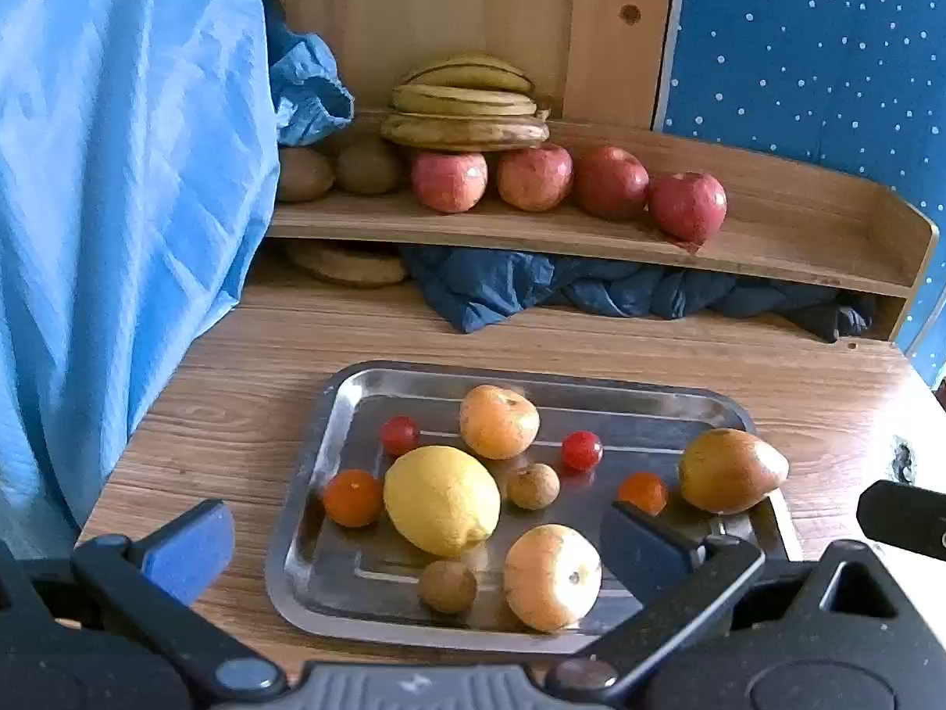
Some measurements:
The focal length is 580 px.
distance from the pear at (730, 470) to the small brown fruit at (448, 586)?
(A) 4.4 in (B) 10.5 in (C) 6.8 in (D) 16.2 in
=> (C) 6.8 in
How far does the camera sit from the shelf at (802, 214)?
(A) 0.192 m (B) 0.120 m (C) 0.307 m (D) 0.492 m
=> (D) 0.492 m
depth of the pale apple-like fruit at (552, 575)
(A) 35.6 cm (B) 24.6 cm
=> (B) 24.6 cm
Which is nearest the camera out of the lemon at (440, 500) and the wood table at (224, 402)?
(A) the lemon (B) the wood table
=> (A) the lemon
